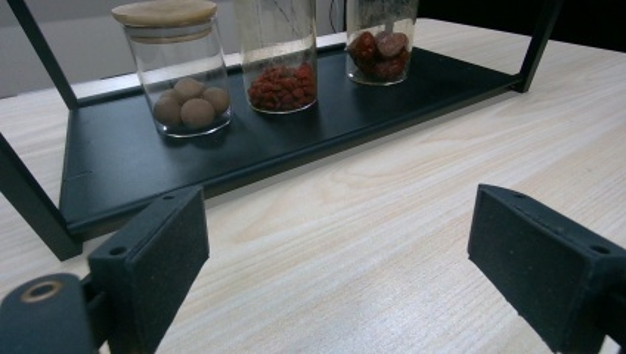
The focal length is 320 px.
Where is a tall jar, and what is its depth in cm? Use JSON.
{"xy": [275, 21], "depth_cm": 23.3}
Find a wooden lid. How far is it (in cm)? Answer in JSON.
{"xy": [173, 15], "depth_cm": 19.9}
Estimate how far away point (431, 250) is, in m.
0.162
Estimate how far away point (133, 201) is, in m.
0.181
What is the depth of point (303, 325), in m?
0.133
